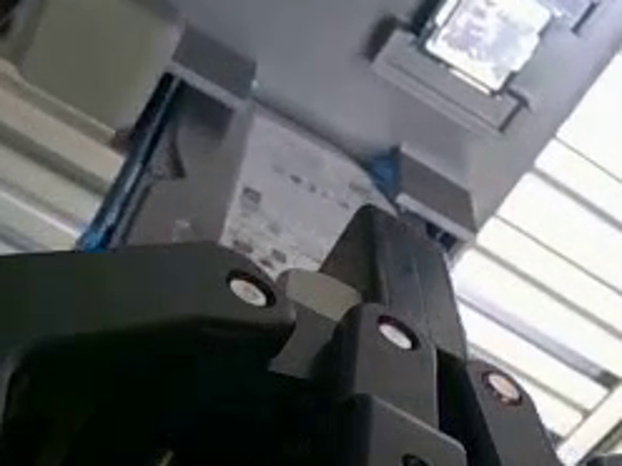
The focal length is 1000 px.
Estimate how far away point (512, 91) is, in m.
0.353
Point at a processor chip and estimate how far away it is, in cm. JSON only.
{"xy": [487, 28], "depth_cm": 33.4}
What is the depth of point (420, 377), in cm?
11.3
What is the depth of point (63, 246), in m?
0.404
